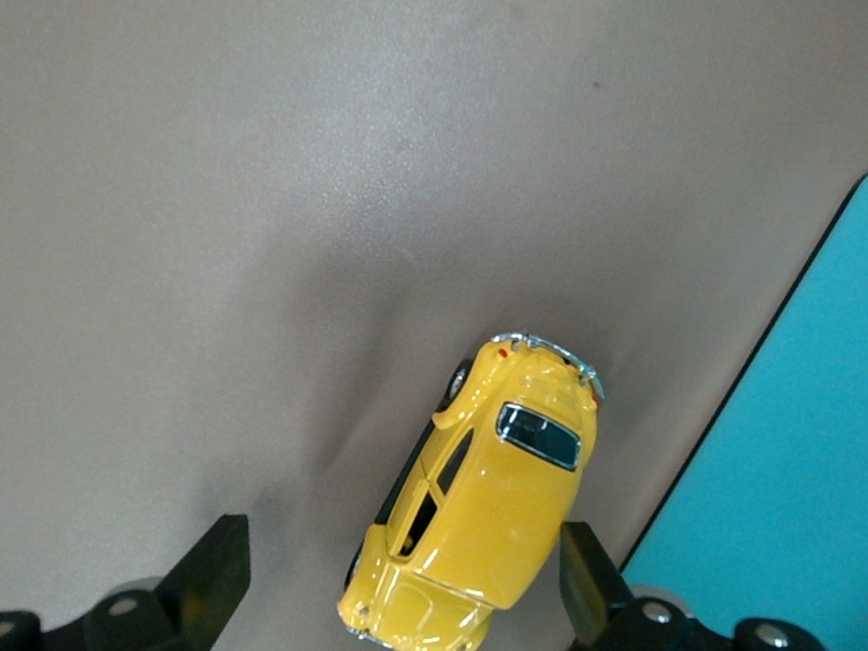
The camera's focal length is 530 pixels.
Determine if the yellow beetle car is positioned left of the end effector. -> No
